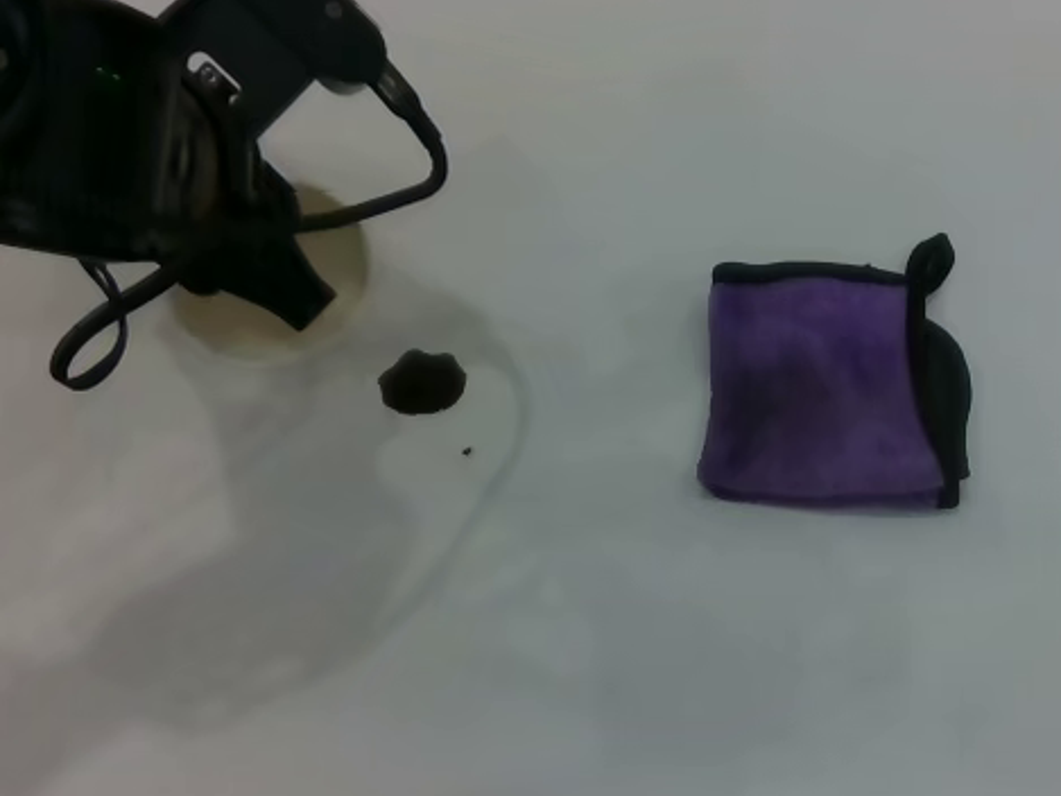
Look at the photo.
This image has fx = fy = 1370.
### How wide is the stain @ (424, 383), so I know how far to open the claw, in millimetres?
38 mm

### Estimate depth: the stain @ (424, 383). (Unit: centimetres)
It's about 60.9 cm away.

